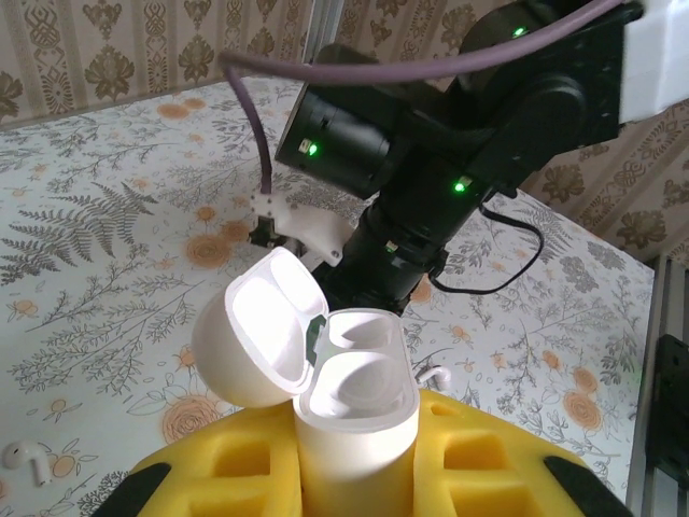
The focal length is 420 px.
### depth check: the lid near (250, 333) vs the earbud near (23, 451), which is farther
the earbud

